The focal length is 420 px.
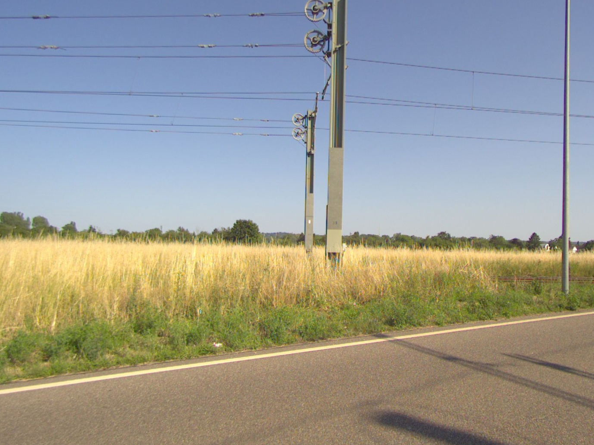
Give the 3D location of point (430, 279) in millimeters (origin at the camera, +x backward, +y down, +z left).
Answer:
(-9655, 1271, -3095)

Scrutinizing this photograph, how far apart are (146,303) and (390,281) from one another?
508cm

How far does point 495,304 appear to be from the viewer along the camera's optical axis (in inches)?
334

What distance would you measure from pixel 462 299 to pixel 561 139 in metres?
4.93

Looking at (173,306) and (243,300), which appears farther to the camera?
(243,300)

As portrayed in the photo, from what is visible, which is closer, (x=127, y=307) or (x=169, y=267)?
(x=127, y=307)

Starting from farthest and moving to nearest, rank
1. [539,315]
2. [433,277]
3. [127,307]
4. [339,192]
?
[339,192] > [433,277] > [539,315] > [127,307]

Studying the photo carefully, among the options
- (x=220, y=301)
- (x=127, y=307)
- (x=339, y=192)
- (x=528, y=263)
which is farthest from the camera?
(x=528, y=263)

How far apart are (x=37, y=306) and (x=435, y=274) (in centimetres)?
791

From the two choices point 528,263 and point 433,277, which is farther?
point 528,263

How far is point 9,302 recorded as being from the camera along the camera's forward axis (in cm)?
620

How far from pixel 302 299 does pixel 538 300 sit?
524 centimetres

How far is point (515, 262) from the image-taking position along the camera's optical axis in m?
19.4

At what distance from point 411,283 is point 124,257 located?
6.20 metres

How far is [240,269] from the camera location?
921cm

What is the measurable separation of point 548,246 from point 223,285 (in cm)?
1813

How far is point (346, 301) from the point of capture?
8.04 meters

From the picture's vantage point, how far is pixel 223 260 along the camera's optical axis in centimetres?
988

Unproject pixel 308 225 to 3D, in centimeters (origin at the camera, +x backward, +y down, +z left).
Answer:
(-1951, 15, -56)

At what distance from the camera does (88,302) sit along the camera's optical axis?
21.0 feet

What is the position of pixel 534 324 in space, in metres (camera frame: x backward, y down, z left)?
(-7.18, 1.70, -4.15)

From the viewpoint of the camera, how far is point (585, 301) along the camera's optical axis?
9.37 m

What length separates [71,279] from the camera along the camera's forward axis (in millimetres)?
6748
